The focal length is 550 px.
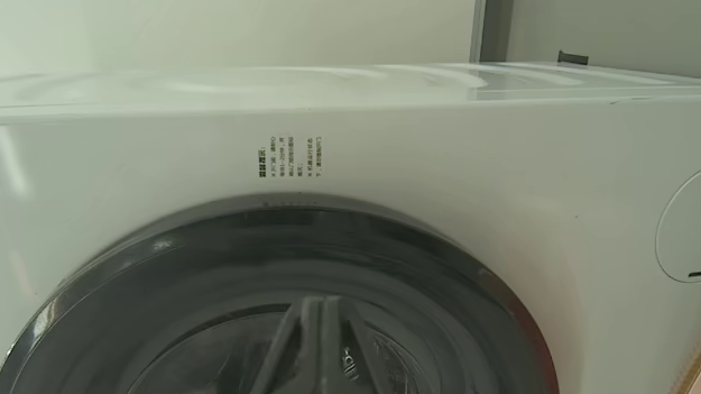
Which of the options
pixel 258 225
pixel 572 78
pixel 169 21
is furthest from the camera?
pixel 169 21

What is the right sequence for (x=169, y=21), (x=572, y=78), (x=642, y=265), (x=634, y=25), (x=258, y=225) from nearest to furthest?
(x=258, y=225) → (x=642, y=265) → (x=572, y=78) → (x=634, y=25) → (x=169, y=21)

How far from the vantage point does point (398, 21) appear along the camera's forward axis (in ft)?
3.489

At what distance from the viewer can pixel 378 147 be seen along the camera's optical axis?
1.382 ft

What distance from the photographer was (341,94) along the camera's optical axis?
45.7 cm

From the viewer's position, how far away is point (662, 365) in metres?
0.506

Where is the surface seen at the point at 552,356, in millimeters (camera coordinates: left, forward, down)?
(-184, 485, 144)

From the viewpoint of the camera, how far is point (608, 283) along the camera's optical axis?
1.559 feet

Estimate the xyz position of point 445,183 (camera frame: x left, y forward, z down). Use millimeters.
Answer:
(-73, 434, -9)

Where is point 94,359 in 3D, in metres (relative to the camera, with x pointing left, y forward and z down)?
(0.197, 0.407, 0.124)

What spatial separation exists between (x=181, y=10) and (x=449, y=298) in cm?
79.6

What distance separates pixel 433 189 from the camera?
1.422 ft

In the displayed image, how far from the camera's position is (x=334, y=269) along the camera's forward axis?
421mm

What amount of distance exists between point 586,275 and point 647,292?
0.217 feet

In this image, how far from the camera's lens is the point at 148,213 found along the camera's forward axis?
0.406 meters

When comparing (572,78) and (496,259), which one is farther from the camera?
(572,78)

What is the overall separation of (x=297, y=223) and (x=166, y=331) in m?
0.138

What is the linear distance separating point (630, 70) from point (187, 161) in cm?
58.0

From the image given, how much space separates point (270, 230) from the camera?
0.399 meters

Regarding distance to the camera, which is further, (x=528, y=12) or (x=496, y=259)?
(x=528, y=12)

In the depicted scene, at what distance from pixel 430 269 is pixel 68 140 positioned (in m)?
0.274

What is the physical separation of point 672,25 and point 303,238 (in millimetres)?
523
